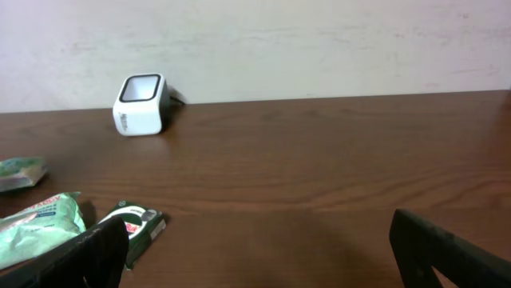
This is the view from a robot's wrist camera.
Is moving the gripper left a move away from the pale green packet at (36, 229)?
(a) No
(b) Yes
(a)

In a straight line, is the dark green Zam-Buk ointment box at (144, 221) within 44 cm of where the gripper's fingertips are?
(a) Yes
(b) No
(a)

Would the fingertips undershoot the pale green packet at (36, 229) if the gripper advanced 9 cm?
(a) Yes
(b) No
(a)

